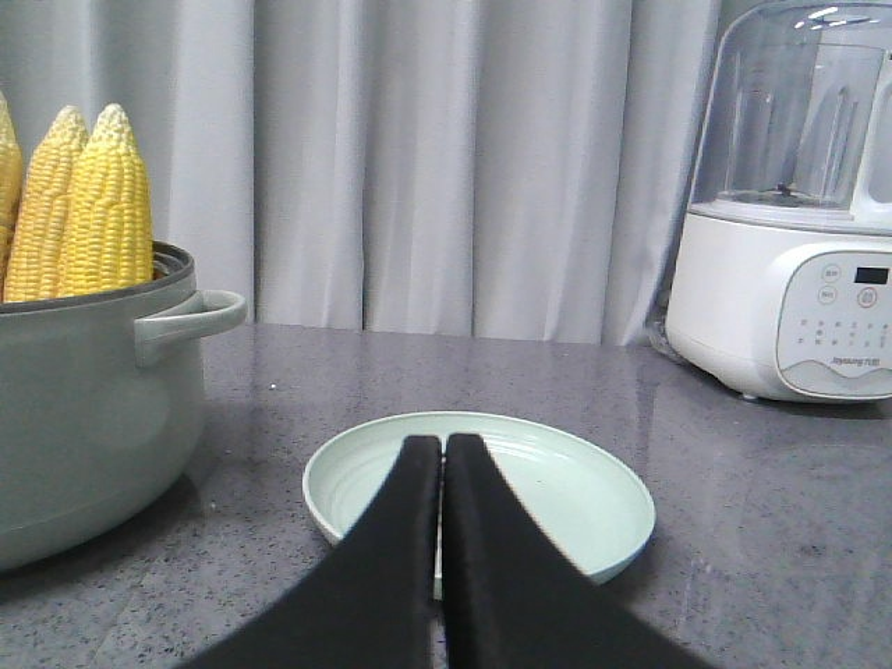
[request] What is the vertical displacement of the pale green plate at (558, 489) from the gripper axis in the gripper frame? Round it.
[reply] 19 centimetres down
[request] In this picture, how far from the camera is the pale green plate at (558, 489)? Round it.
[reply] 43 centimetres
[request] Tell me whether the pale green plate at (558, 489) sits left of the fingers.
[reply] Nope
